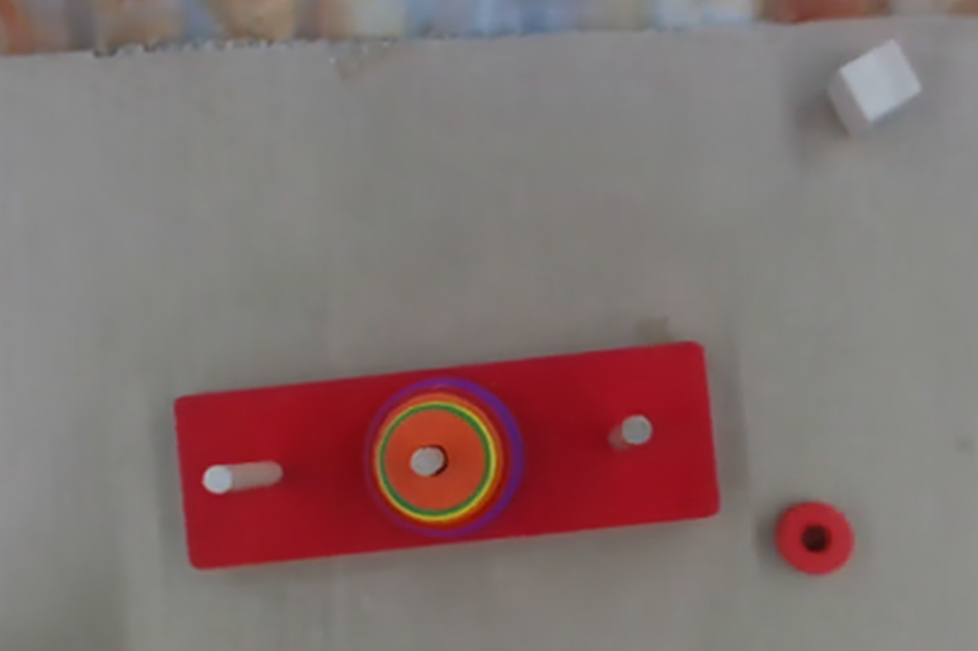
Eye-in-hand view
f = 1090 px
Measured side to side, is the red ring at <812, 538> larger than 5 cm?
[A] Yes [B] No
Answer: B
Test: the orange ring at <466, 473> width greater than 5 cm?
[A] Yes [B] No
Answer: B
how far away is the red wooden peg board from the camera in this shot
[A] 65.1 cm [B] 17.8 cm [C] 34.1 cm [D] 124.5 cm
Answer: C
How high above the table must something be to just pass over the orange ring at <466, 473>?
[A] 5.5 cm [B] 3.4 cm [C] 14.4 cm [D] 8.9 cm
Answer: A
